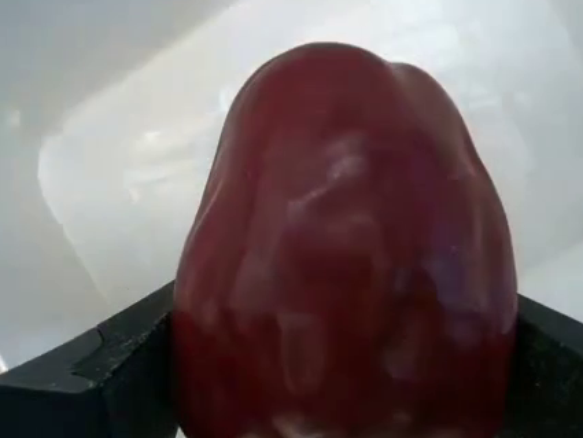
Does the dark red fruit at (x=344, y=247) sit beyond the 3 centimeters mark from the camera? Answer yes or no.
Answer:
Yes.
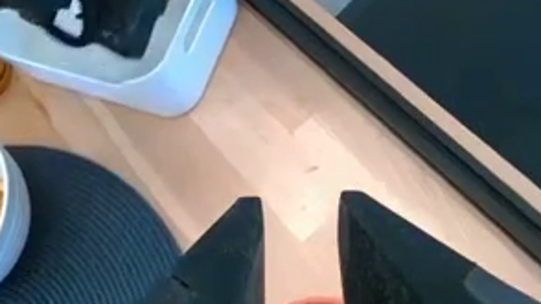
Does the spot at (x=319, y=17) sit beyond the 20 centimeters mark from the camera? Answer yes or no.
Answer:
Yes.
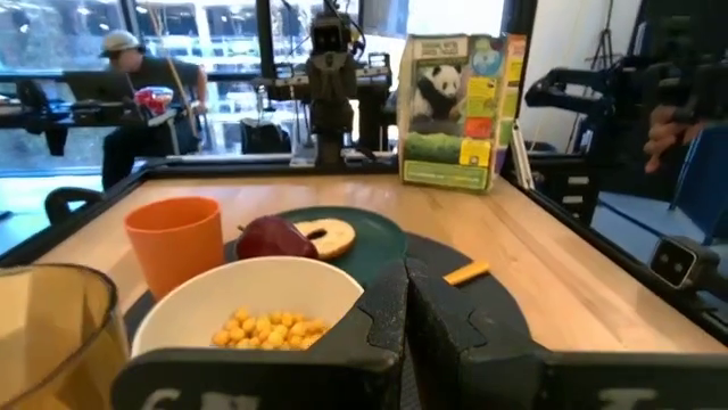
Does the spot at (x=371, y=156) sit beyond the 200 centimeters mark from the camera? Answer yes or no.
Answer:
No.
